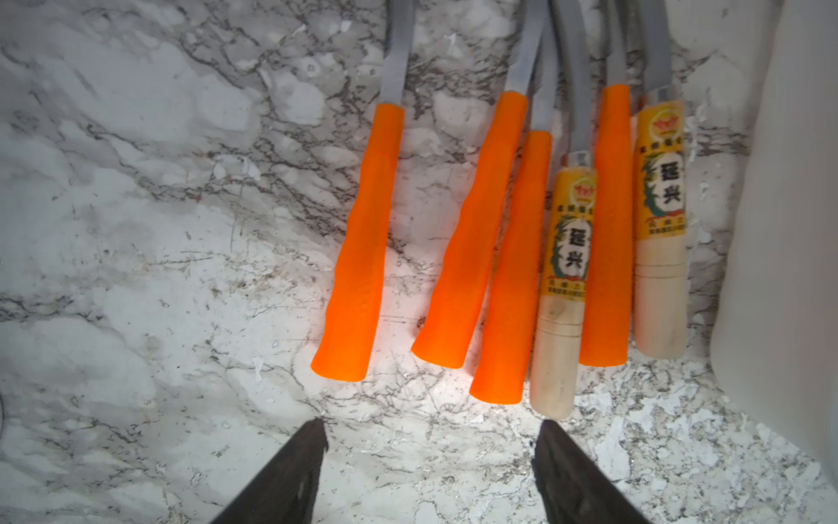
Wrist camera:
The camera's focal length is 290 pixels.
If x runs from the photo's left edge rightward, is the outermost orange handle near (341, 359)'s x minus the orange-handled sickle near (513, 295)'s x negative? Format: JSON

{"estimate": "yes"}

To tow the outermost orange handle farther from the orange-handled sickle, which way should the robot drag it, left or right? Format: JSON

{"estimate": "left"}

